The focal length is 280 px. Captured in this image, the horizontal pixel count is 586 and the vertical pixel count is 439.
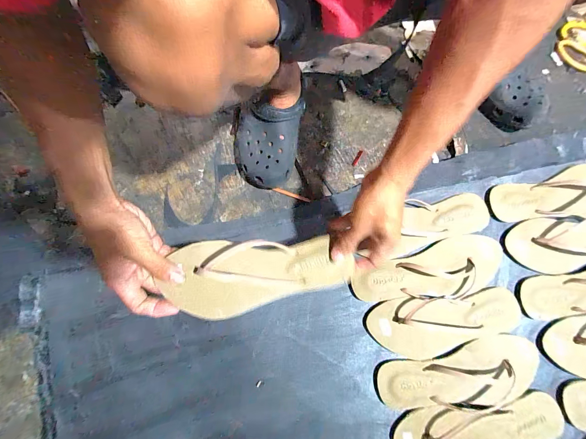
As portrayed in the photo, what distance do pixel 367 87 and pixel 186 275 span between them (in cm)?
49.9

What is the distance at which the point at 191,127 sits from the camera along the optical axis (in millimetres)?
548

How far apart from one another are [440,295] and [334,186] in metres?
0.257

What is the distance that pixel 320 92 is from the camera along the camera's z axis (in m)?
0.565

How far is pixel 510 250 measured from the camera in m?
0.462

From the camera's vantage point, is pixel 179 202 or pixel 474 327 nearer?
pixel 474 327

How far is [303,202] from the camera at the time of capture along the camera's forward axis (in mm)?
508

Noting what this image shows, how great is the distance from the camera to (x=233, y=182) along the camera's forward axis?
0.522 meters

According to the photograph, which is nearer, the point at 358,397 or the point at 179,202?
the point at 358,397

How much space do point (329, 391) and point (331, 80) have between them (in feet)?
1.897

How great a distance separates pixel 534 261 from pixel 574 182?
0.540 ft

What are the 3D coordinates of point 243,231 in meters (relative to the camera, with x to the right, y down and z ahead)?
(-0.090, 0.022, 0.496)

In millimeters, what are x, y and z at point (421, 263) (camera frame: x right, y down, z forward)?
(208, 71, 450)

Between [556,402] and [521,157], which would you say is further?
[521,157]

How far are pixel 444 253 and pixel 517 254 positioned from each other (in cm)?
12.5

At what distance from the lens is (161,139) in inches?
21.40

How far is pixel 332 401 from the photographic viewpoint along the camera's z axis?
433 millimetres

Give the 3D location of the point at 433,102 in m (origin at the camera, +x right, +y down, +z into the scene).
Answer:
(0.135, -0.113, 0.267)

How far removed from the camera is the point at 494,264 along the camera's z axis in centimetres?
45.9

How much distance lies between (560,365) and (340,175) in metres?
0.457

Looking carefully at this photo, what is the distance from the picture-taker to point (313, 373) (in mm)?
443
